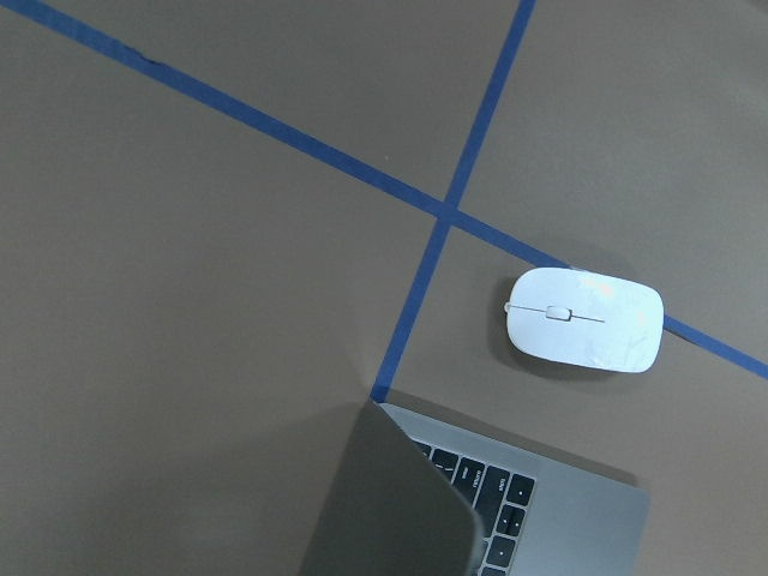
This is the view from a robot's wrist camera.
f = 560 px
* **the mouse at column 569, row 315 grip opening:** 0.056 m
